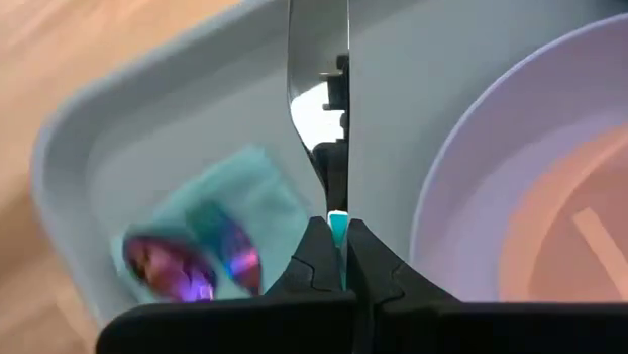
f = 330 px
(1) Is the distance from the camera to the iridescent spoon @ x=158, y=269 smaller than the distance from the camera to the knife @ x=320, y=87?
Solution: No.
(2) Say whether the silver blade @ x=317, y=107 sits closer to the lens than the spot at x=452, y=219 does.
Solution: Yes.
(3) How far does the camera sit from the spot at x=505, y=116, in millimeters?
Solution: 183mm.
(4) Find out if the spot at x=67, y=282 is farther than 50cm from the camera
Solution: No.
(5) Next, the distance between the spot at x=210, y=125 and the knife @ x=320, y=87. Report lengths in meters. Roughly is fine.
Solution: 0.12m.
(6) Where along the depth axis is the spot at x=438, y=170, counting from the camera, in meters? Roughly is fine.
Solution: 0.18m.
